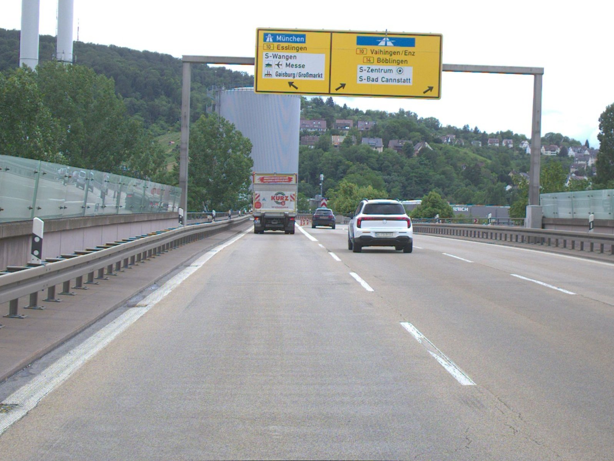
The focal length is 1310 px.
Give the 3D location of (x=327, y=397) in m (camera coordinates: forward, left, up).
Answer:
(10.68, -0.17, -1.35)

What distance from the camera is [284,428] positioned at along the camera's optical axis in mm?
9150

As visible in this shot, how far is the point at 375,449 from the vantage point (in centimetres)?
842

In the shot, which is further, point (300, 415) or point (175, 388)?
point (175, 388)

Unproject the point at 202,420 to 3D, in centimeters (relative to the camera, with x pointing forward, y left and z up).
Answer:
(941, 75, -135)

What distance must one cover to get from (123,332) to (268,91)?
4125cm

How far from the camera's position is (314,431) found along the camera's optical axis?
9.10 m

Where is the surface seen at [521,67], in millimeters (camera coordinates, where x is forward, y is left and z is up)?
(56387, -9172, 6952)

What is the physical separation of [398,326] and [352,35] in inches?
1595

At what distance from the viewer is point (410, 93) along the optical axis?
56.3 metres

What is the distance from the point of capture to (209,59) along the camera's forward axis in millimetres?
56350

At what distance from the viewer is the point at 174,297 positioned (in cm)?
2118

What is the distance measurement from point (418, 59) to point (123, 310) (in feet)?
129

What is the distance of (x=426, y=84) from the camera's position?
5628 centimetres

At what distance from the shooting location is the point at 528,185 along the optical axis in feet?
211

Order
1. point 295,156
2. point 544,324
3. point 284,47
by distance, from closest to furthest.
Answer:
1. point 544,324
2. point 284,47
3. point 295,156

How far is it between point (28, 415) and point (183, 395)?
1550 mm

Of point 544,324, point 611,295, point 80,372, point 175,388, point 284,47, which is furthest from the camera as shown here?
point 284,47

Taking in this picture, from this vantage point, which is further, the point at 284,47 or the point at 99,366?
the point at 284,47

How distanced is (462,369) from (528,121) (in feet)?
148

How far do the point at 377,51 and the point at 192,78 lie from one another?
8.07 meters

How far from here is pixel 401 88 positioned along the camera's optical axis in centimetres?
5625

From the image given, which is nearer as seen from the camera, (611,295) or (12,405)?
(12,405)
